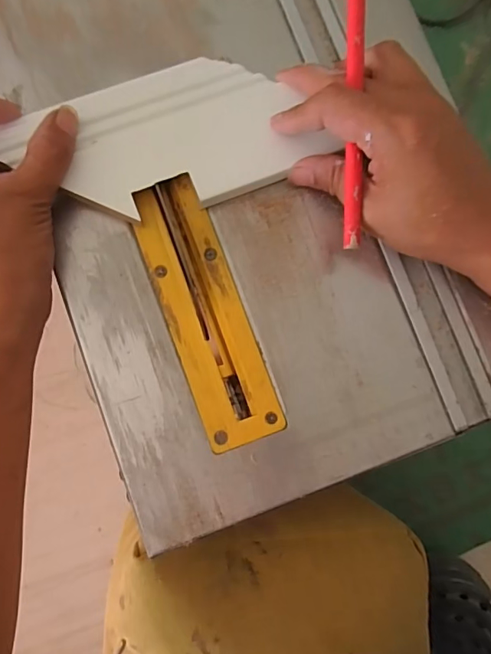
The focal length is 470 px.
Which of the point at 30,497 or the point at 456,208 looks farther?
the point at 30,497

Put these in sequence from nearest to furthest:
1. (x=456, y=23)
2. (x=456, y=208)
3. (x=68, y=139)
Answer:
(x=456, y=208) → (x=68, y=139) → (x=456, y=23)

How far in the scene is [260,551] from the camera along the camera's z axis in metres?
0.335

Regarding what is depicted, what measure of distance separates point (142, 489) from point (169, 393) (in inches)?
2.39

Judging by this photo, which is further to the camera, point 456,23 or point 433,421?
point 456,23

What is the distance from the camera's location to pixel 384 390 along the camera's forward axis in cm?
30.1

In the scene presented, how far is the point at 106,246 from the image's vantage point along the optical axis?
0.304 meters

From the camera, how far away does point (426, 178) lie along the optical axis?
0.256 metres

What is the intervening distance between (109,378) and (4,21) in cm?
25.5

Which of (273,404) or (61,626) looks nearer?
(273,404)

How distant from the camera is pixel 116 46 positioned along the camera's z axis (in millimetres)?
326

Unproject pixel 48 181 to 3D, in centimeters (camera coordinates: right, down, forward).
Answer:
(-11.7, -8.6, 28.0)

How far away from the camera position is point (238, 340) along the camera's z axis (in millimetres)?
301

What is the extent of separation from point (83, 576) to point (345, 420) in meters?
0.434

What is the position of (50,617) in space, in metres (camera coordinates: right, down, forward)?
(-0.224, 0.335, 0.525)

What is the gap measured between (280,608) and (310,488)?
0.326 feet

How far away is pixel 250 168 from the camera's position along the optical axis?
1.005 feet

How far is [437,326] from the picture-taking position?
1.040 feet

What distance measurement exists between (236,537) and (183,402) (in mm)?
122

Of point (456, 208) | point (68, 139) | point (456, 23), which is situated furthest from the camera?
point (456, 23)

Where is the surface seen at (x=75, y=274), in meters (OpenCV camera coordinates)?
(-0.110, -0.033, 0.301)

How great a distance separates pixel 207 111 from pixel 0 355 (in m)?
0.202

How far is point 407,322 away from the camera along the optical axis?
12.19 inches
